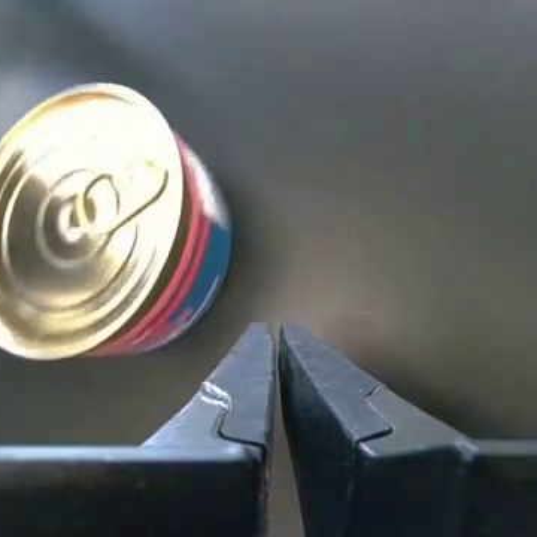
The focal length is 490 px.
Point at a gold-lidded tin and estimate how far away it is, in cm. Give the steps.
Position in the image: (76, 202)
Edges: (19, 354), (125, 88)
Apparent size = √((125 − 19)² + (354 − 88)²) = 286 px
True size ≈ 8.2 cm
Depth = focal length × true size / apparent size = 490 × 8.2 / 286 = 14.0 cm
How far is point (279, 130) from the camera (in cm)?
17.7
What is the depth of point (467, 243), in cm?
14.2
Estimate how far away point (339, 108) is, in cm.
16.9
